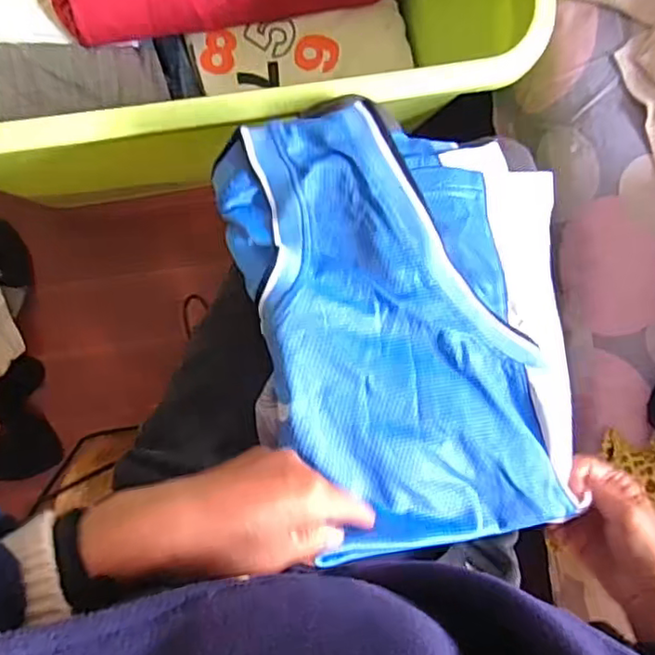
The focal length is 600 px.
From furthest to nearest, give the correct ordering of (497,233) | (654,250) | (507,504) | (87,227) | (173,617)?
(87,227) > (654,250) > (497,233) > (507,504) > (173,617)

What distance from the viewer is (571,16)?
1.874ft

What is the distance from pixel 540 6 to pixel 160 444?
499 millimetres

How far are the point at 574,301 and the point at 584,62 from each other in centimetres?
22.1

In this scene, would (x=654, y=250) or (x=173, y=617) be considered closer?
(x=173, y=617)

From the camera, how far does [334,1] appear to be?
2.658 feet

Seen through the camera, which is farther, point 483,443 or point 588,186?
point 588,186

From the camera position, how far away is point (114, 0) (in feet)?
2.440

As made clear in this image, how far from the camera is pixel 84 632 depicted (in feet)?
0.450

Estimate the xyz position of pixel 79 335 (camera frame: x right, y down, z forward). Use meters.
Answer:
(-0.356, 0.016, 0.885)

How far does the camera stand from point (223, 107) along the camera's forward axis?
52.5cm

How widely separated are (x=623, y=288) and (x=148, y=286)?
0.639m

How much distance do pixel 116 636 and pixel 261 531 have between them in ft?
0.560

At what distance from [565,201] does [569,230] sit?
2.8 cm

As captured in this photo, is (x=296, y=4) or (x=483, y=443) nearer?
(x=483, y=443)

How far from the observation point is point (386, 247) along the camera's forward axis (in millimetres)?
444

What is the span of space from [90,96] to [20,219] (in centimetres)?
23.1

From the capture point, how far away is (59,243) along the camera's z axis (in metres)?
0.890

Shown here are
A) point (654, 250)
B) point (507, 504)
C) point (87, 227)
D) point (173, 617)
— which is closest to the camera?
point (173, 617)

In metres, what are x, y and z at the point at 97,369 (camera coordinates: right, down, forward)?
(-0.331, 0.065, 0.884)

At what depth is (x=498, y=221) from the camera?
0.469 m

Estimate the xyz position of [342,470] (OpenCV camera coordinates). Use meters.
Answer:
(0.011, 0.101, 0.413)

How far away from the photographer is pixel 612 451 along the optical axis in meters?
0.556
